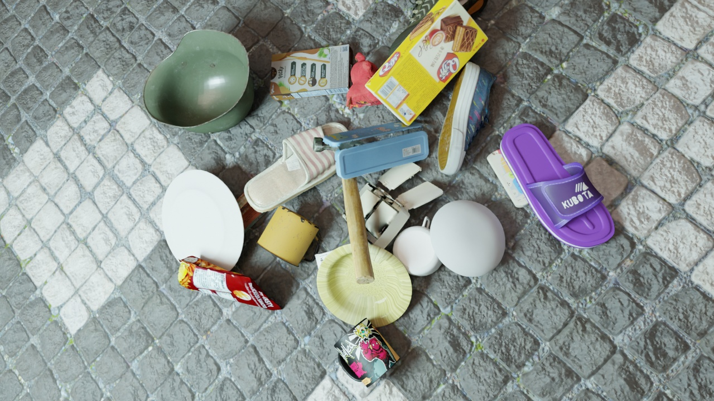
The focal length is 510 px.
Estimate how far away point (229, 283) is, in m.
1.025
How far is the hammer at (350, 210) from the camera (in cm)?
97.5
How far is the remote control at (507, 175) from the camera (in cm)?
99.1
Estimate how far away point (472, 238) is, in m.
0.922
